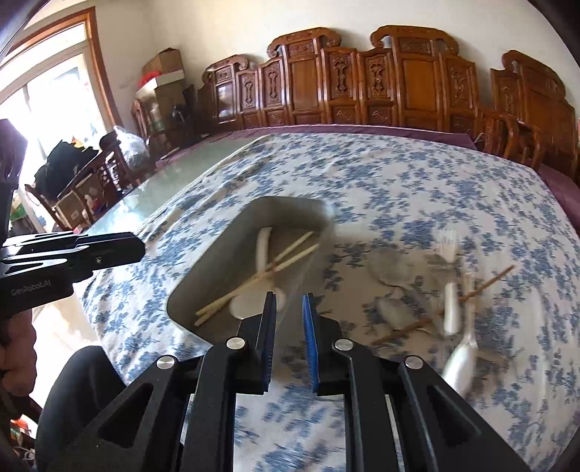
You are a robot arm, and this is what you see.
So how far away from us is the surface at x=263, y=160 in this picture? About 59.1 cm
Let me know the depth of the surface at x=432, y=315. About 18.9 cm
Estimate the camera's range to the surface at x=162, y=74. About 135.8 cm
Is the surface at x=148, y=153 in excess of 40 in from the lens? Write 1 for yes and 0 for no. 1
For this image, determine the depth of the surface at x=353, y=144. About 58.5 cm
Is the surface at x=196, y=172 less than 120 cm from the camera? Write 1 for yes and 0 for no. 1
